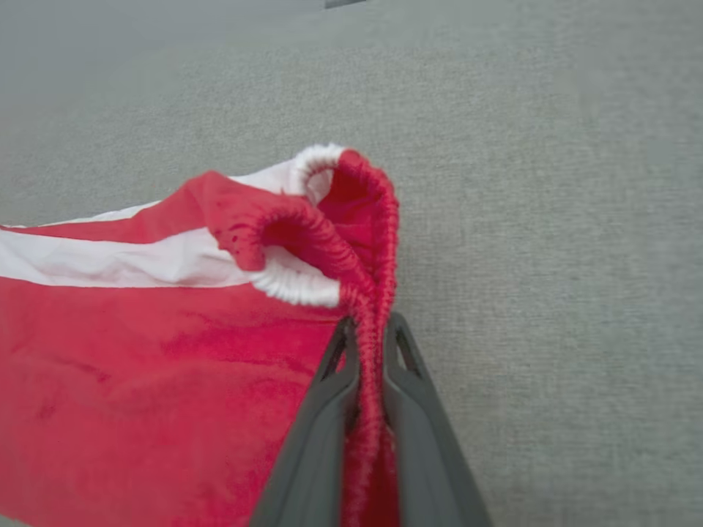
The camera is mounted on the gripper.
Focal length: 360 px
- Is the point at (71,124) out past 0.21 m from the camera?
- yes
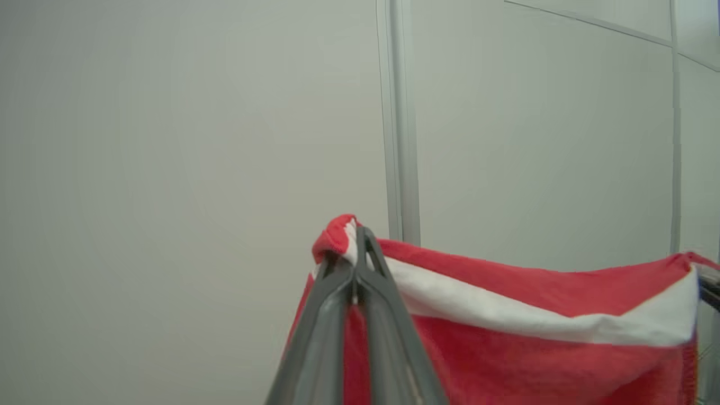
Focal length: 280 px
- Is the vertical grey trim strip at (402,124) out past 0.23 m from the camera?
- yes
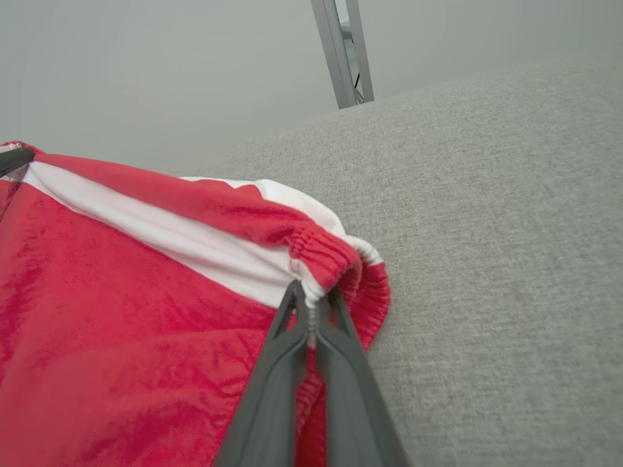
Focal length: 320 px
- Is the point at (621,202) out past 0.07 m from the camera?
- yes
